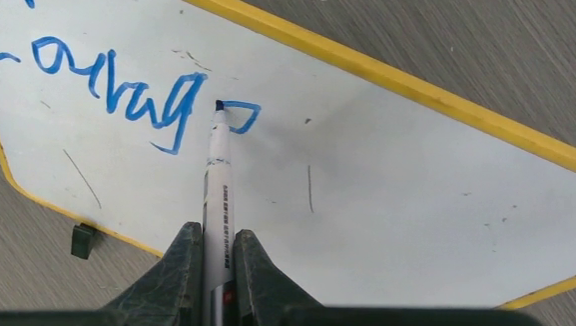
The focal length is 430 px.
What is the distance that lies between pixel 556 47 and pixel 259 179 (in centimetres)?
27.3

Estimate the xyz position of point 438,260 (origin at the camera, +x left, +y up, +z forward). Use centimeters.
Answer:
(-6.9, -4.5, 20.7)

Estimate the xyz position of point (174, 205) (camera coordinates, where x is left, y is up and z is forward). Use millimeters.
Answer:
(65, -24, 241)

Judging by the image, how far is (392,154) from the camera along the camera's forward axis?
0.167m

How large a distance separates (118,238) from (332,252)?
16.3 cm

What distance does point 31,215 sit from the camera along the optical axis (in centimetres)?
30.9

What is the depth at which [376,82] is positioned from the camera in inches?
5.76

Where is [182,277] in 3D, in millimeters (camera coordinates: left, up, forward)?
(24, -26, 94)

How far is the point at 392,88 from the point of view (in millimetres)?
146

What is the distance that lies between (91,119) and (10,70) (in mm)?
43

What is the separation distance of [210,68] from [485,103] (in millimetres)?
254

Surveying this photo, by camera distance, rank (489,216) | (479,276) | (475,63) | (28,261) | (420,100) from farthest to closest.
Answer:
(475,63) > (28,261) > (479,276) > (489,216) > (420,100)

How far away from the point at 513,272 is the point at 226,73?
0.149m

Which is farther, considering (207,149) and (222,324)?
(207,149)

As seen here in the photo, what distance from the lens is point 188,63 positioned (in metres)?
0.161

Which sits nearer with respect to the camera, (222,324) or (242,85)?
(222,324)

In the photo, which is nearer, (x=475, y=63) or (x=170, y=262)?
(x=170, y=262)

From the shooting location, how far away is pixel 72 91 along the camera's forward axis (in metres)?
0.190

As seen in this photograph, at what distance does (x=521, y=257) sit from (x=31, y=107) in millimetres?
238

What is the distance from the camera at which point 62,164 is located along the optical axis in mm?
243

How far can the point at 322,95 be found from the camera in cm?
15.5

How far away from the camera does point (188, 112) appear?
18.0 cm

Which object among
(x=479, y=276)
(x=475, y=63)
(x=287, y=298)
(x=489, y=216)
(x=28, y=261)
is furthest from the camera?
(x=475, y=63)
